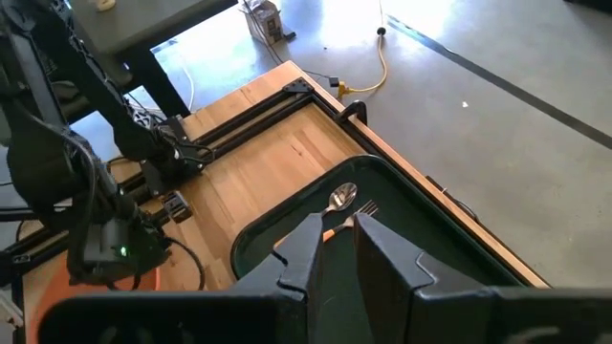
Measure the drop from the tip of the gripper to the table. Roughly 44.0 centimeters.
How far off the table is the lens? Roughly 54.1 centimeters.
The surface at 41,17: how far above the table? Roughly 37.7 centimeters.
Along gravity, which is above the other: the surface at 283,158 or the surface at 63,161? The surface at 63,161.
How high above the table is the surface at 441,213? Roughly 1.9 centimeters.
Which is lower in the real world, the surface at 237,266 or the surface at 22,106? The surface at 237,266.
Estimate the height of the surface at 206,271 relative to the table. Roughly 0.0 centimeters.
